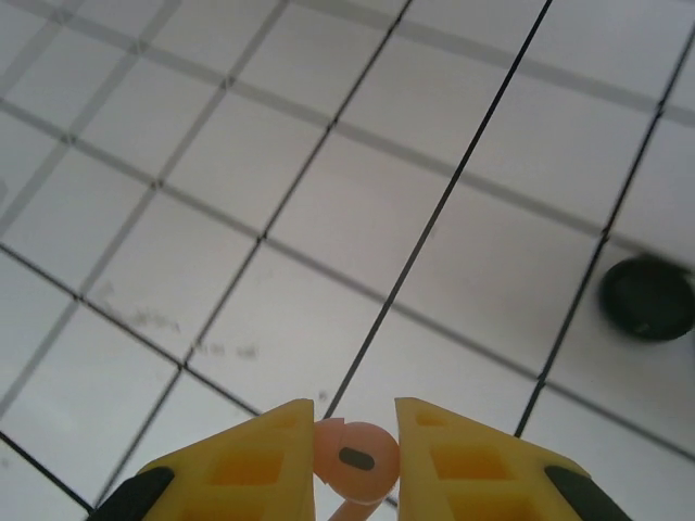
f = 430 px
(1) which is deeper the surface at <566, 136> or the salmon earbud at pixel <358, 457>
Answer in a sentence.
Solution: In terms of distance to the camera, between the surface at <566, 136> and the salmon earbud at pixel <358, 457> the larger belongs to the surface at <566, 136>.
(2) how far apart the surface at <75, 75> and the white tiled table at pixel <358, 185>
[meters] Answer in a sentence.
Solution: As the crow flies, the surface at <75, 75> to the white tiled table at pixel <358, 185> is 0.282 m.
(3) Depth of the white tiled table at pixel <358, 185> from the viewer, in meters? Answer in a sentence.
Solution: The range from the camera to the white tiled table at pixel <358, 185> is 0.302 m.
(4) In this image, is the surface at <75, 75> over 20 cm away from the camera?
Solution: yes
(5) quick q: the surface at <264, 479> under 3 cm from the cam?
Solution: no
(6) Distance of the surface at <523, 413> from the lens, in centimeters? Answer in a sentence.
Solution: The surface at <523, 413> has a depth from the camera of 24.3 cm.
